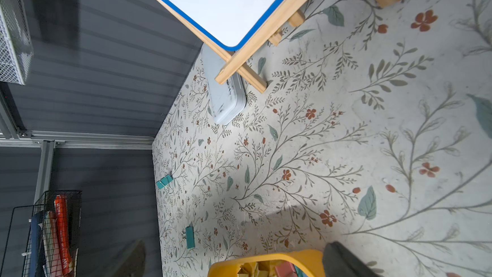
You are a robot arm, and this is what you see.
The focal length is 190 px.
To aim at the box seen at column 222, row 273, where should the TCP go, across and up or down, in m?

left by 0.025 metres and down by 0.258 metres

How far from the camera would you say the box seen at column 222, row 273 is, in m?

about 0.340 metres

